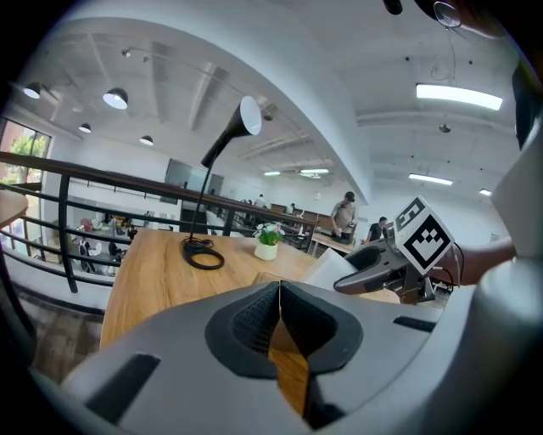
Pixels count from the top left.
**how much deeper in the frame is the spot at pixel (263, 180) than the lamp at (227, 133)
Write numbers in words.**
Five hundred forty centimetres

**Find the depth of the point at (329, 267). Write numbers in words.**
Twenty-one centimetres

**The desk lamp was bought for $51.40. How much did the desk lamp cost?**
$51.40

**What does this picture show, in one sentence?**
A wrist or hand-held camera looks past dark gripper jaws at a wooden table with a black lamp and a small potted plant, in a bright, open room with people in the background.

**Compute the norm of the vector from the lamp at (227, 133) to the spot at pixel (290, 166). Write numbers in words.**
Five hundred fifteen centimetres

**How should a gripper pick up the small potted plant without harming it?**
Gently, by the pot, keeping it upright

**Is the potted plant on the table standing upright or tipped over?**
It is standing upright.

